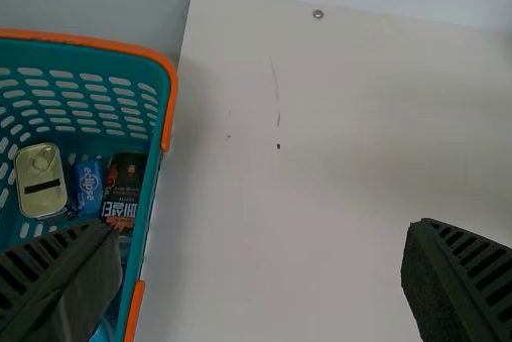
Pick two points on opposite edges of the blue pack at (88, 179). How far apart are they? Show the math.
Real span ≈ 7.5 cm
Endpoints: (88, 160), (88, 214)
Apparent span = 214 - 160 = 54 px
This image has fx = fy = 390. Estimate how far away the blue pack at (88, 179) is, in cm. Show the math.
Depth = focal length · real span / apparent span = 390 · 7.5 / 54 = 54.2 cm
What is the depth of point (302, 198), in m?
0.44
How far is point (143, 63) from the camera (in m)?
0.42
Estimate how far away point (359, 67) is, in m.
0.51
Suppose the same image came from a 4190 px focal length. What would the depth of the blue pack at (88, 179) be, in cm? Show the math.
Depth = focal length · real span / apparent span = 4190 · 7.5 / 54 = 581.9 cm
